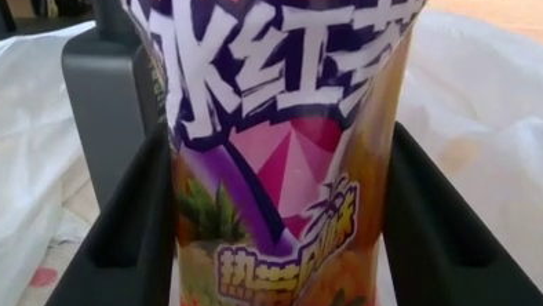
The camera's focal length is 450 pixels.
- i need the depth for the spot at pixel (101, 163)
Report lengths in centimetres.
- 15.9 cm
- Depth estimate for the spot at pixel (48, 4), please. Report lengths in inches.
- 25.2 in
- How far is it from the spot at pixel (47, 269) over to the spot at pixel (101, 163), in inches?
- 2.9 in
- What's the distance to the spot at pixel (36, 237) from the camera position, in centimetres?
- 20.7 cm
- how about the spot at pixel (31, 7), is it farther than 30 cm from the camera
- yes
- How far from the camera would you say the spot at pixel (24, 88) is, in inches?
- 8.2 in
